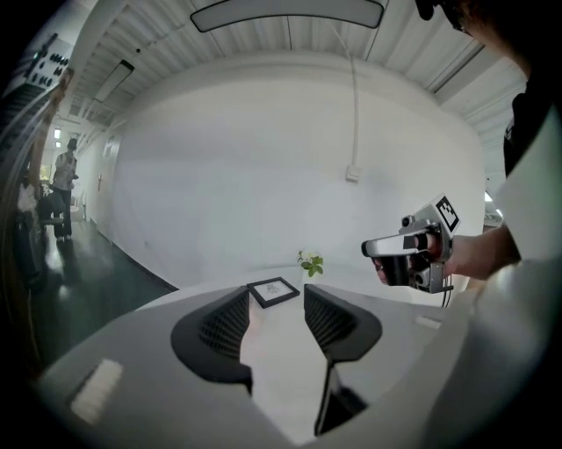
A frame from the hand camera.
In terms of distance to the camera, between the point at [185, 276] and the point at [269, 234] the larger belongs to the point at [185, 276].
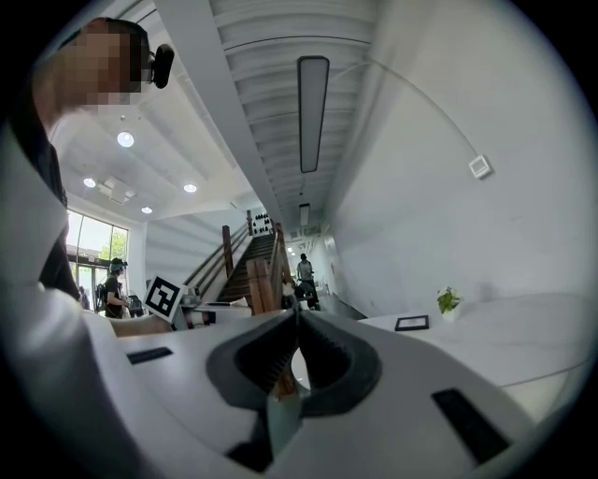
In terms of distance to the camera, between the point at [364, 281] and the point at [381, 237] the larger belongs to the point at [364, 281].
